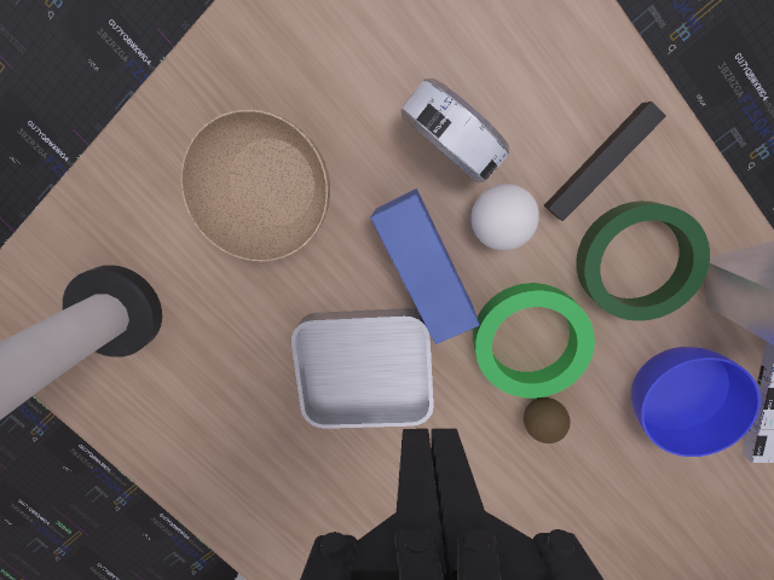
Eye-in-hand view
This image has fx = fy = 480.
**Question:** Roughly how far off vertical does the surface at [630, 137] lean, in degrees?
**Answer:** 90

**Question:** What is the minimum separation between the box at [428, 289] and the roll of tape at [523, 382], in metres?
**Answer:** 0.009

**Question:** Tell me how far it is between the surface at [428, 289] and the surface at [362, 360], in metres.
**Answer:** 0.119

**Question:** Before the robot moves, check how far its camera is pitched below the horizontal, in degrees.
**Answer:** 72

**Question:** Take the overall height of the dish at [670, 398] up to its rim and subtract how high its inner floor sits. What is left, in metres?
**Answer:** 0.034

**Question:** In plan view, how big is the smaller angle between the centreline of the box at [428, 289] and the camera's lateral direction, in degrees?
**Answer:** 63

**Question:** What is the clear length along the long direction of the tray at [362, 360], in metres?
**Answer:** 0.123

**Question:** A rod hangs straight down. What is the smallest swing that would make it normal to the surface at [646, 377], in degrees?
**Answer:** 84

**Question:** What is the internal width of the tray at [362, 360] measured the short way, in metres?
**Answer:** 0.107

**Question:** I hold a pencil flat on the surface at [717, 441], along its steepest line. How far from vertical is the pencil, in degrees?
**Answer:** 3

